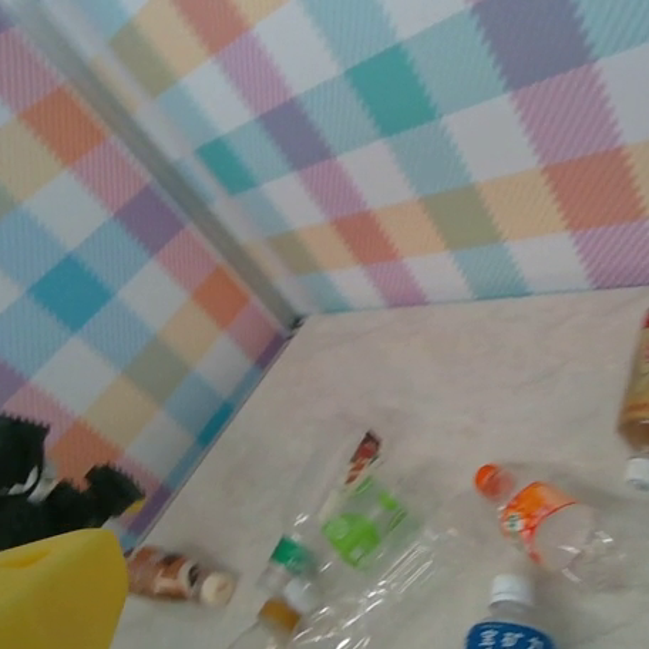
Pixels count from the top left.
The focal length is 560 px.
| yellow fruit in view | No |
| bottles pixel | (541, 520) |
